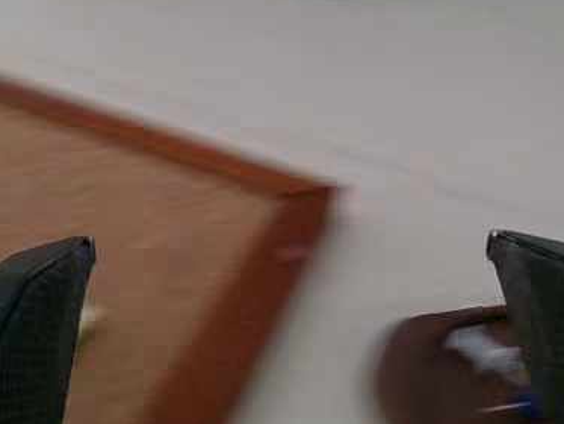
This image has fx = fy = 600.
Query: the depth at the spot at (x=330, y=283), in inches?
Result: 8.0 in.
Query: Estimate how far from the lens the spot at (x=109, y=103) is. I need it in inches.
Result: 11.0 in.
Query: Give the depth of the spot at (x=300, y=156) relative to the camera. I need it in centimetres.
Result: 26.4 cm.
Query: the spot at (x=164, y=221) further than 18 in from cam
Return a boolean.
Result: False
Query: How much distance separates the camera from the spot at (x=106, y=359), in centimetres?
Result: 15.2 cm.
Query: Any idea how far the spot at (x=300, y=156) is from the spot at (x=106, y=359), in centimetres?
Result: 13.9 cm.
